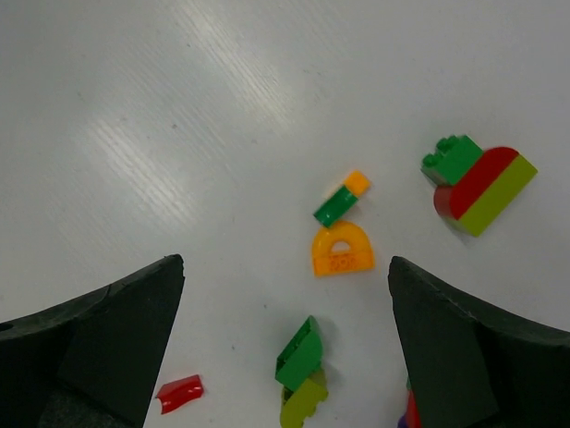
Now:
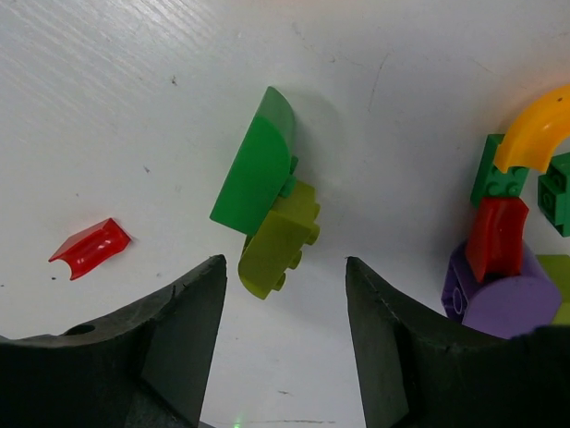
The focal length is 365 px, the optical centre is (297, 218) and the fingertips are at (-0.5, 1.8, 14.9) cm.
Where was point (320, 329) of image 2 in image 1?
out of view
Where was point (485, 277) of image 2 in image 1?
out of view
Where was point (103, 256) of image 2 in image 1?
[185, 400]
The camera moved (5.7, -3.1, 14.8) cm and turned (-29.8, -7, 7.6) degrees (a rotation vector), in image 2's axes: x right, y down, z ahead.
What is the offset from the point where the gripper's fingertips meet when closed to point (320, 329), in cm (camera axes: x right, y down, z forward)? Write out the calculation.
Same point in image 1: out of view, so can't triangulate
Estimated depth ≈ 22.5 cm
Right of the camera = (x - centre x) × depth / focal length = (320 - 297) × 22.5 / 365 = 1.4 cm
Down from the camera = (y - centre y) × depth / focal length = (329 - 218) × 22.5 / 365 = 6.8 cm
Offset = (right, down, depth) - fingertips = (1.4, 6.8, 22.5) - (-0.5, 1.8, 14.9) = (1.9, 5.0, 7.6) cm
Would closing now pinch that exact spot? no
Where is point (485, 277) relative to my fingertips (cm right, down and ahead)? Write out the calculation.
Same point in image 1: out of view, so can't triangulate
Estimated depth ≈ 15.6 cm
Right of the camera = (x - centre x) × depth / focal length = (485 - 297) × 15.6 / 365 = 8.0 cm
Down from the camera = (y - centre y) × depth / focal length = (277 - 218) × 15.6 / 365 = 2.5 cm
Offset = (right, down, depth) - fingertips = (8.0, 2.5, 15.6) - (-0.5, 1.8, 14.9) = (8.5, 0.7, 0.7) cm
Would closing now pinch that exact spot? no
